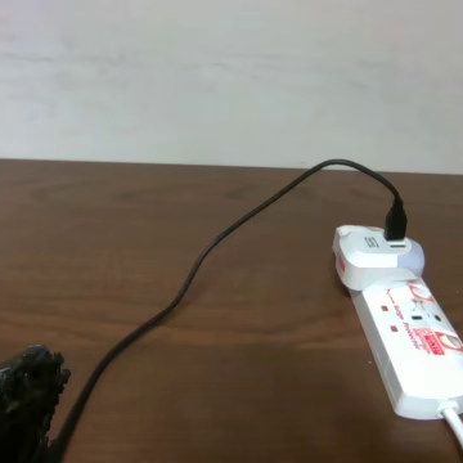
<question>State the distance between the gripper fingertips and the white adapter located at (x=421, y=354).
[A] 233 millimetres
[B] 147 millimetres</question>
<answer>[A] 233 millimetres</answer>
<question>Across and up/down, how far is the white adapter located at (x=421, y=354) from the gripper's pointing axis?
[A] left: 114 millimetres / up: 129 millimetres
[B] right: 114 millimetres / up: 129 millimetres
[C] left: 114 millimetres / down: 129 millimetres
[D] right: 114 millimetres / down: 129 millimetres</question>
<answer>[D] right: 114 millimetres / down: 129 millimetres</answer>
